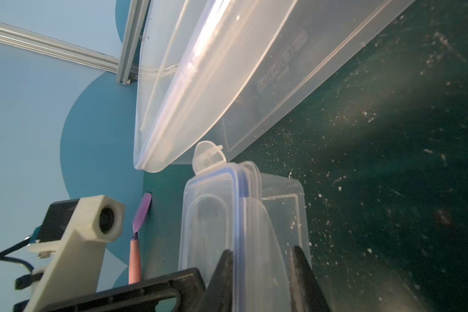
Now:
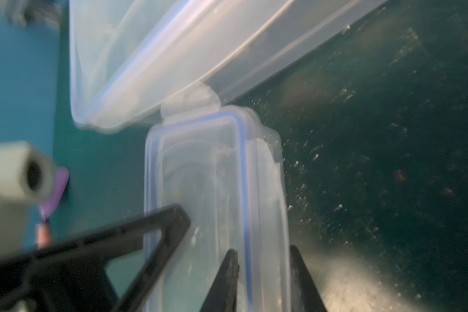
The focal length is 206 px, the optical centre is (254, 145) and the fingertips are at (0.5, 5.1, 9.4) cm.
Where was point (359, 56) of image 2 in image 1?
[378, 74]
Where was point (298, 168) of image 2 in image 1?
[321, 202]
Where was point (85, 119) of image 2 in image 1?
[139, 166]
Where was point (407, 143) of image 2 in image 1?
[448, 175]
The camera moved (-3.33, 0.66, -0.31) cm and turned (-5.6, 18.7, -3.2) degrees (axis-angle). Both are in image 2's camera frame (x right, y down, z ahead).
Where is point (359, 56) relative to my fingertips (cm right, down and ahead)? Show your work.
Match in image 1: (378, 74)
Lens distortion: small
With the camera's turn undone = (378, 74) rotated by (5.6, -18.7, 3.2) degrees = (305, 66)
Shift in x = 305 - 359 = -54 px
Pixels from centre = 305 - 254 = 51 px
Depth = (focal length × move right - pixels from centre × move ahead) / shift = (206 × (-3.33) - 51 × (-0.31)) / (-54) = (-685.98 - (-15.81)) / (-54) = -670.17 / (-54) = 12.4 cm
Right of the camera ≈ 6.4 cm
Down from the camera ≈ -5.0 cm
From the fingertips = (right, down, depth) - fingertips = (6.4, -5.0, 12.4) - (0.5, 5.1, 9.4) = (5.9, -10.1, 3.0) cm
Between the fingers? no
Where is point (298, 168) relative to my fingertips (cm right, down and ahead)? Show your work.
Match in image 1: (321, 202)
Lens distortion: small
With the camera's turn undone = (321, 202) rotated by (5.6, -18.7, 3.2) degrees = (248, 180)
Shift in x = 248 - 298 = -50 px
Pixels from centre = 248 - 254 = -6 px
Depth = (focal length × move right - pixels from centre × move ahead) / shift = (206 × (-3.33) - (-6) × (-0.31)) / (-50) = (-685.98 - 1.86) / (-50) = -687.84 / (-50) = 13.8 cm
Right of the camera ≈ 3.0 cm
Down from the camera ≈ 1.4 cm
From the fingertips = (right, down, depth) - fingertips = (3.0, 1.4, 13.8) - (0.5, 5.1, 9.4) = (2.5, -3.7, 4.4) cm
Between the fingers? no
